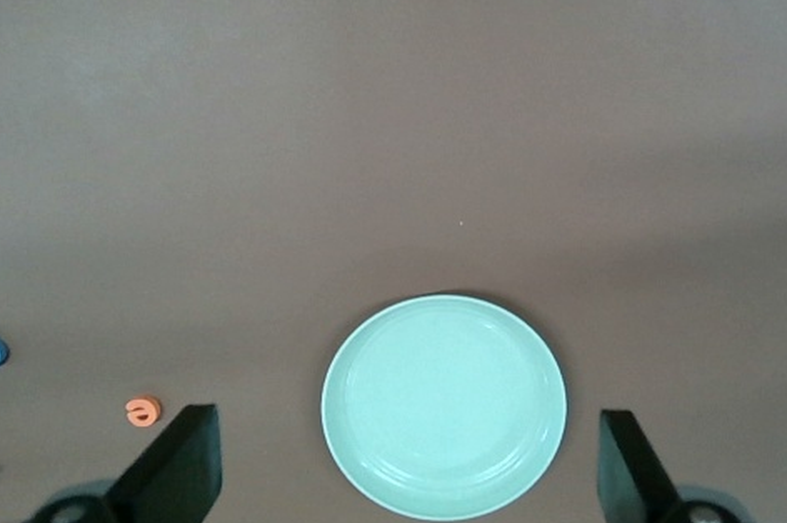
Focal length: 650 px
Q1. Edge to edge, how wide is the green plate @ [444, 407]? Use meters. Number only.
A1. 0.201

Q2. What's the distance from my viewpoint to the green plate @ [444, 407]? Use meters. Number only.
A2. 0.544

